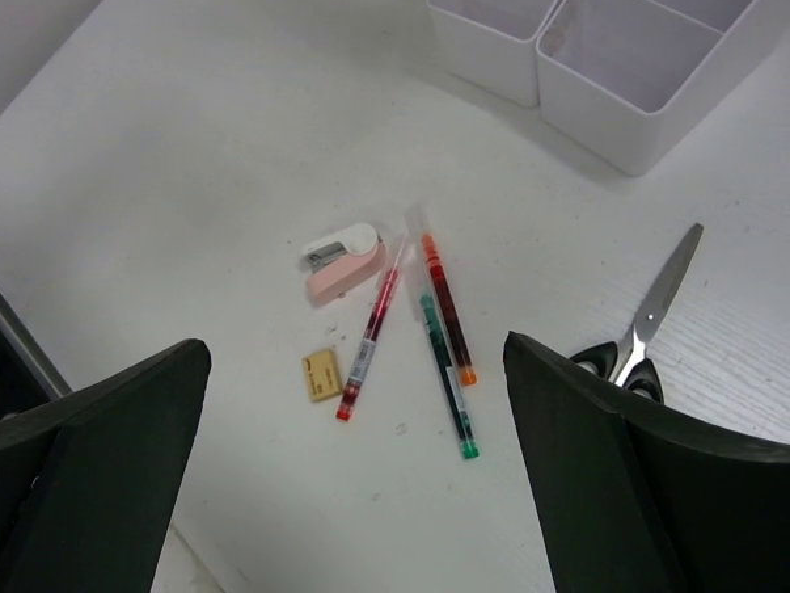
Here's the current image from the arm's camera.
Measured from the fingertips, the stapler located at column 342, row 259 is twenty-three centimetres away.
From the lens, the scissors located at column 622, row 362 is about thirty-two centimetres away.
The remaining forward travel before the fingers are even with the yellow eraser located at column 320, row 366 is eleven centimetres.
